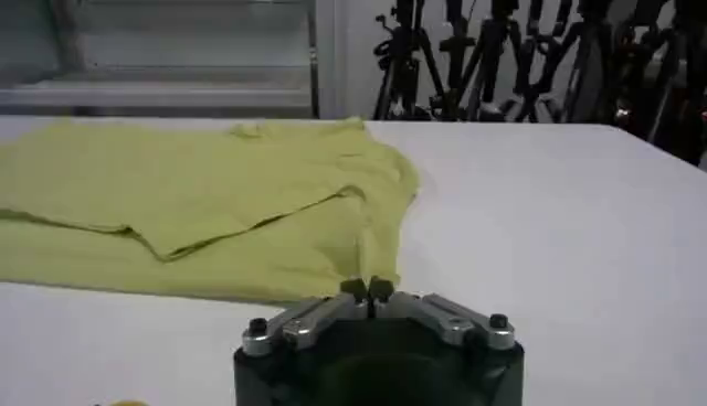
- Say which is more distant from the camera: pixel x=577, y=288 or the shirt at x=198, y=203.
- the shirt at x=198, y=203
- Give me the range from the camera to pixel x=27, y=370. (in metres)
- about 0.184 m
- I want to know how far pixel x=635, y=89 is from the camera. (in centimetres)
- about 108.3 cm
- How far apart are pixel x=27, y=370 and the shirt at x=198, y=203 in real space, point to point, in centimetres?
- about 17.0 cm
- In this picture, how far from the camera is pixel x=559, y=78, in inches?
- about 49.5 in
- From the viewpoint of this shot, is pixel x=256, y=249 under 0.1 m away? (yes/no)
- no
